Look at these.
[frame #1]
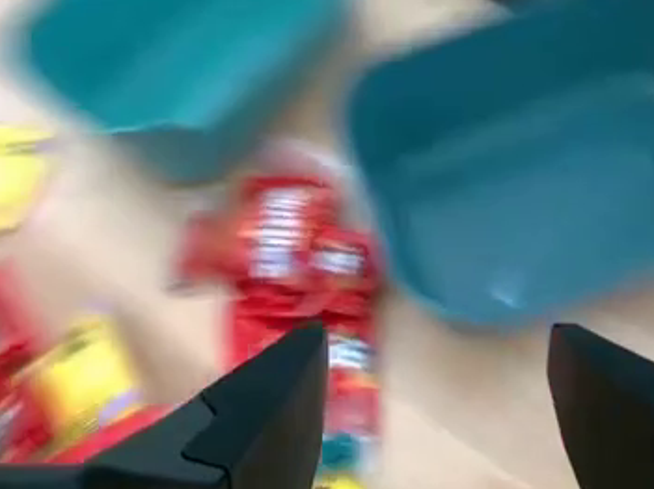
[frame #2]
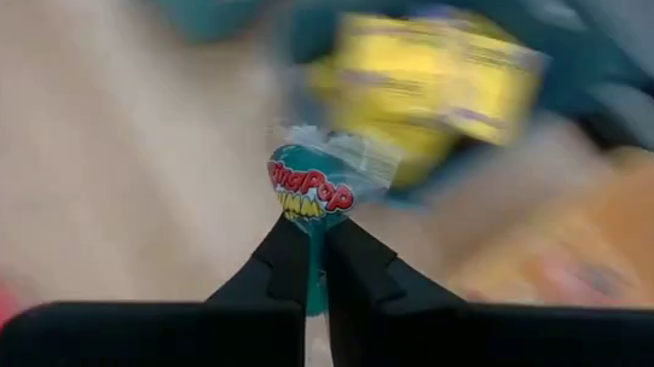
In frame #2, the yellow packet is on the right.
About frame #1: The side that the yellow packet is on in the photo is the left.
